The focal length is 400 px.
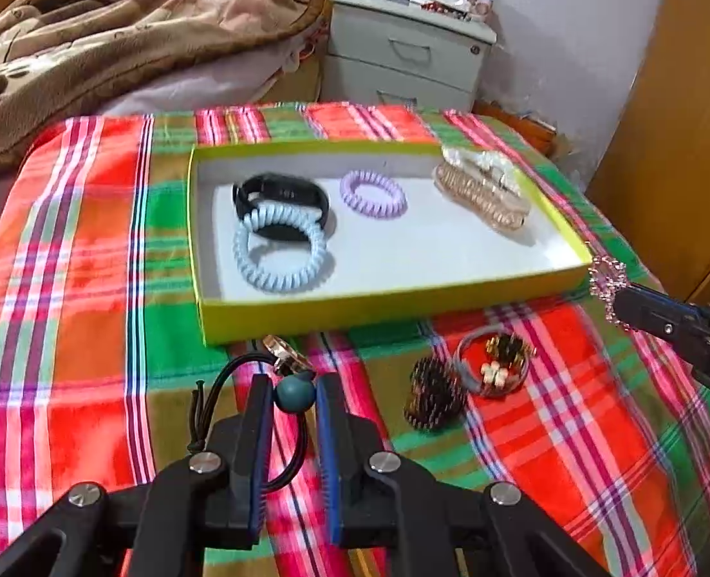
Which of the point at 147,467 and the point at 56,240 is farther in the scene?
the point at 56,240

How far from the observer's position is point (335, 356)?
202 mm

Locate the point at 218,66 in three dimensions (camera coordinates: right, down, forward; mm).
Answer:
(-206, -357, 533)

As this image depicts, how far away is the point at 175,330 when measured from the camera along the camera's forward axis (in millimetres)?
191

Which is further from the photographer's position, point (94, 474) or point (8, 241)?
point (8, 241)

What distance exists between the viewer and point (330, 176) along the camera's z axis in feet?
1.007

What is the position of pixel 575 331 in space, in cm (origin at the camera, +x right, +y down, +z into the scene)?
(16.3, 3.1, 25.7)

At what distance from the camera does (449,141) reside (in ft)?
1.331

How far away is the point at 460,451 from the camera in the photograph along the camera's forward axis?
0.182 meters

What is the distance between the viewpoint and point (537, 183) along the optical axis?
389 mm

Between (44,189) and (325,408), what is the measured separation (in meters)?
0.289

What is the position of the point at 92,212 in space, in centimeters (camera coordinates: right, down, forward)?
(-18.2, -5.4, 23.0)

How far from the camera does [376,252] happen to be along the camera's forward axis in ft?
0.853

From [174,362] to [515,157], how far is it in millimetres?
416

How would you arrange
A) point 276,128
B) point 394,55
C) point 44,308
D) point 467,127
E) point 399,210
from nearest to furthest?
1. point 44,308
2. point 399,210
3. point 276,128
4. point 467,127
5. point 394,55

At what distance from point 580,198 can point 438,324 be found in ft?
0.964

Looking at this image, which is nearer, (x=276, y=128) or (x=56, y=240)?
(x=56, y=240)

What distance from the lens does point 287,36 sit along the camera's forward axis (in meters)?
0.635

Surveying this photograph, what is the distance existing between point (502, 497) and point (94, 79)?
1.928ft

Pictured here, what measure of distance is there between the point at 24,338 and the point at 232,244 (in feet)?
0.440

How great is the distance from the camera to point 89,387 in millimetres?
154

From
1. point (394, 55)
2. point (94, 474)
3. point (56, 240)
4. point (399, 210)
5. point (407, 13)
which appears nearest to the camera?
point (94, 474)

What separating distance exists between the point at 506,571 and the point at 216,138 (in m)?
0.357
